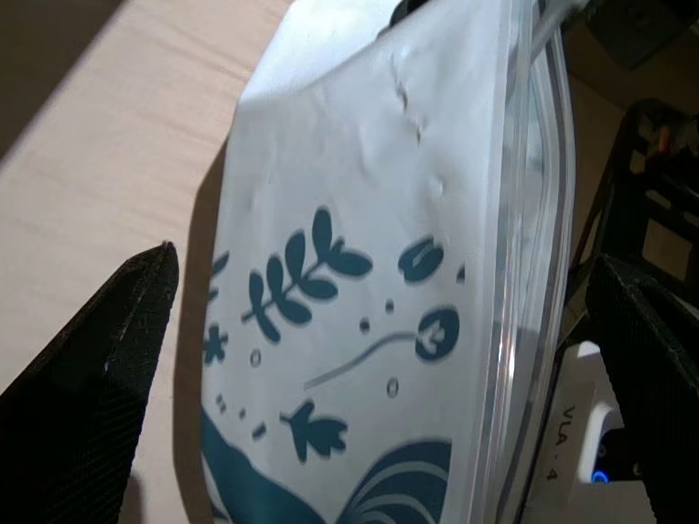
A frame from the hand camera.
What's the distance between the spot at (162,493) and the spot at (292,322)? Measure in centimeters. Answer: 10.7 cm
What's the distance between the spot at (455,42) and the spot at (254,326)? Measure in centimeters. Answer: 9.6 cm
What's the distance between the spot at (682,240) and the spot at (602,183)? Measure in centimeters. Answer: 10.4 cm
Where along the depth axis is the spot at (455,42), counting from the camera? Measure in centimeters. Answer: 16.6 cm
